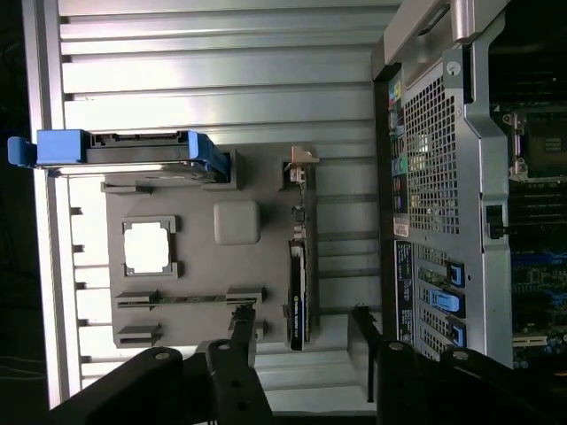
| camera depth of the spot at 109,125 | 367 mm |
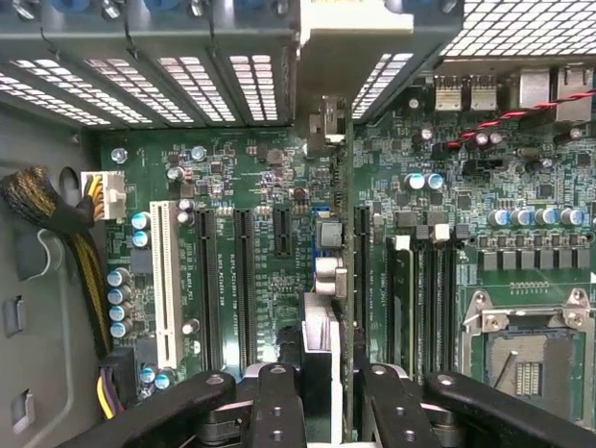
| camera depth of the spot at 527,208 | 205 mm |
